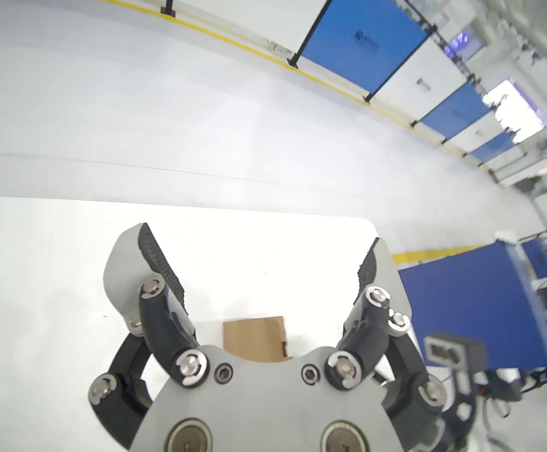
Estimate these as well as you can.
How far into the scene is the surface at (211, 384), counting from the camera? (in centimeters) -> It's roughly 5.5cm from the lens.
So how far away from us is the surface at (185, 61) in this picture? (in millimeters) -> Roughly 1524mm from the viewpoint.
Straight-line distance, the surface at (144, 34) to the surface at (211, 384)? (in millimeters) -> approx 2258mm
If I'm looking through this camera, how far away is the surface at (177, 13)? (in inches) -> Somewhere near 69.3in.
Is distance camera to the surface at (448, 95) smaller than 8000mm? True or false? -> True.
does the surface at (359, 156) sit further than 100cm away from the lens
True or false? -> True.
